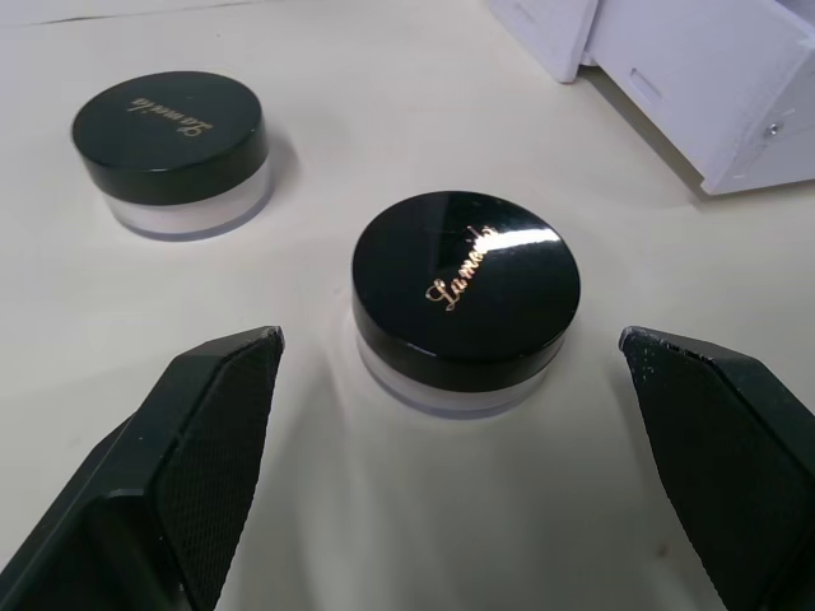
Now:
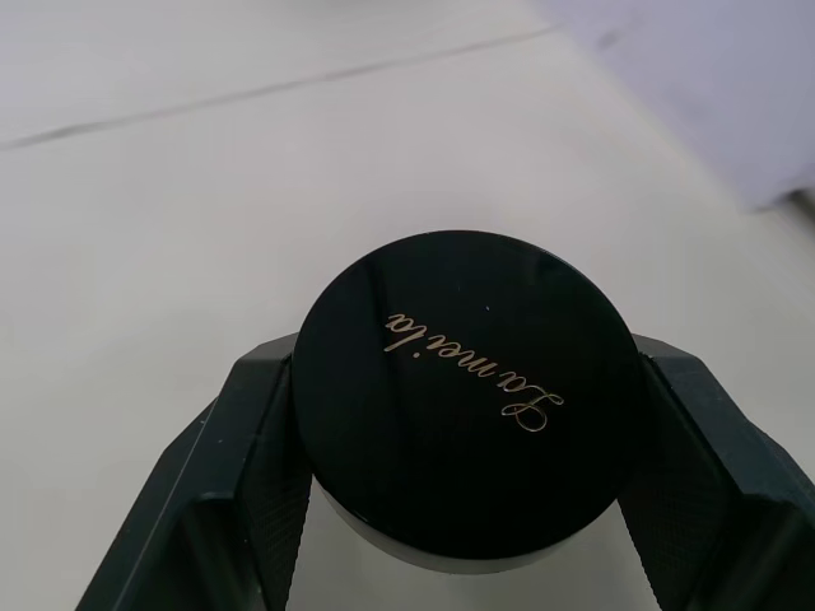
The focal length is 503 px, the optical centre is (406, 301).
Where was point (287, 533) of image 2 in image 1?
on the gripper
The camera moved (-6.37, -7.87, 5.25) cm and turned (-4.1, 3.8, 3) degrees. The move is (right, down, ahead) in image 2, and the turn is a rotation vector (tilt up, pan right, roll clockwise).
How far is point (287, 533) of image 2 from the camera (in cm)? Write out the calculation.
Match in image 1: it moves with the camera, so can't triangulate
Depth by eye ≈ 7.0 cm
